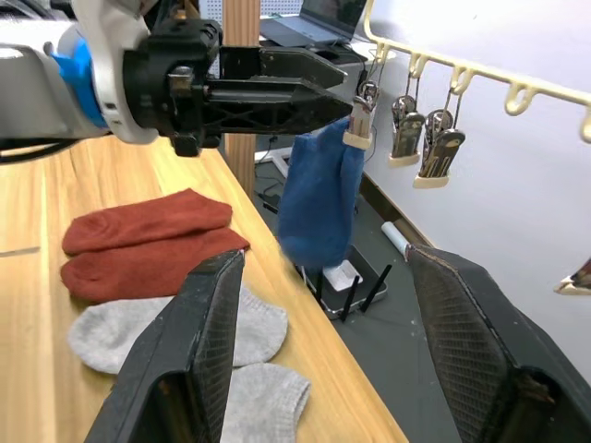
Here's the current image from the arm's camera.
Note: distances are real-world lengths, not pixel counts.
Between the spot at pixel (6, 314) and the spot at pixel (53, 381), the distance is 94 millimetres.
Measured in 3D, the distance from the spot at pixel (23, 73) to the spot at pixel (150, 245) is 285 millimetres.
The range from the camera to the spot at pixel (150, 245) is 432 millimetres.
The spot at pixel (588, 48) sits 763 millimetres from the camera.
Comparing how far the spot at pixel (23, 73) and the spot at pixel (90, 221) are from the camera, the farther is the spot at pixel (90, 221).
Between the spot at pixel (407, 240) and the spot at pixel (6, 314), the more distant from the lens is the spot at pixel (407, 240).
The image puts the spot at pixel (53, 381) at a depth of 319 millimetres.
